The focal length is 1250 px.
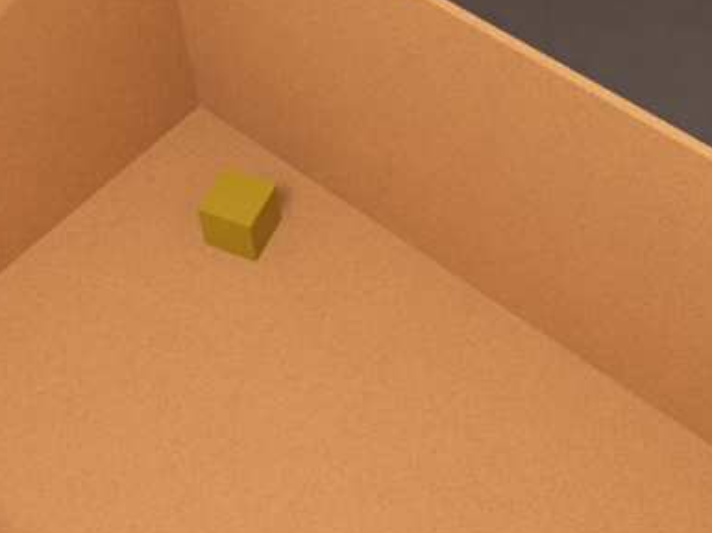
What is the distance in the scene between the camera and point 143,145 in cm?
86.4

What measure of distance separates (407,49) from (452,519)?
0.262 m

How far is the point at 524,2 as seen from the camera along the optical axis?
188.0 cm

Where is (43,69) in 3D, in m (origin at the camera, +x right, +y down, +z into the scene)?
(-0.186, -0.117, 0.746)

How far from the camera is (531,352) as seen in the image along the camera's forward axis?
0.765 m

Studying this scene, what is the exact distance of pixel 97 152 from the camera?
828 millimetres

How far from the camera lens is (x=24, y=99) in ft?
2.451

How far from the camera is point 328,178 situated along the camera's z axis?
32.75 inches

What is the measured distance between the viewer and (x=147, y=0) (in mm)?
788

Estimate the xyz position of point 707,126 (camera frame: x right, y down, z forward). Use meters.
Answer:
(0.480, -0.190, 1.729)

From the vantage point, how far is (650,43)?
182.3 cm

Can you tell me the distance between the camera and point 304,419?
74.4 centimetres

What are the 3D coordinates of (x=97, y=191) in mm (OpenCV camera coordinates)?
(-176, -51, 851)
